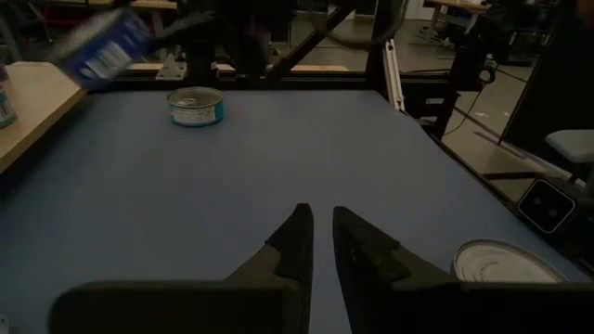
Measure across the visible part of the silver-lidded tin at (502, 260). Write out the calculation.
Physical size ≈ 7.7 cm
Endpoints: (453, 260), (546, 261)
Size in pixels = √((546 - 453)² + (261 - 260)²) = 93 px
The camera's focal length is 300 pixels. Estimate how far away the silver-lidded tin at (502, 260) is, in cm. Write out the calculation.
Distance from the camera = focal length · physical size / size in pixels = 300 · 7.7 / 93 = 24.8 cm
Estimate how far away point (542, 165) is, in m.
2.13
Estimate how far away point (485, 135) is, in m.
2.52
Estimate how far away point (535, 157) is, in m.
2.16
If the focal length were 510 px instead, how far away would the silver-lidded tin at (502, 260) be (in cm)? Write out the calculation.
Distance from the camera = focal length · physical size / size in pixels = 510 · 7.7 / 93 = 42.2 cm
